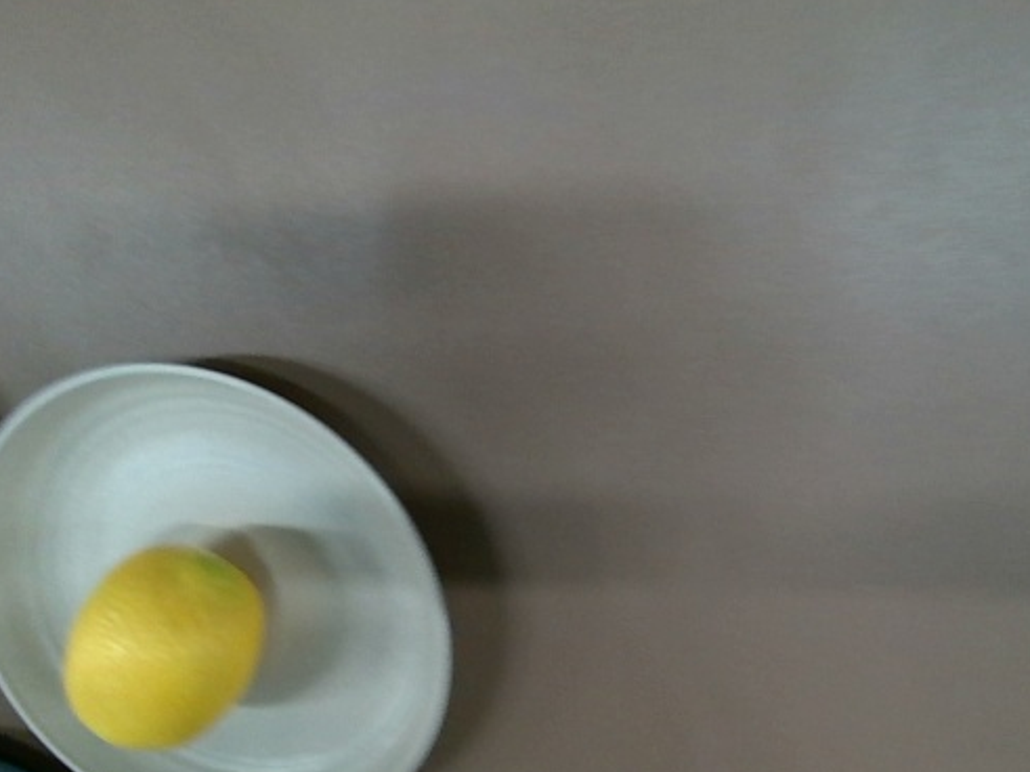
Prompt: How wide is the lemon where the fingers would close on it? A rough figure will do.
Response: 61 mm.

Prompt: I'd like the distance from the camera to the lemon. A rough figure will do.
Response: 268 mm.

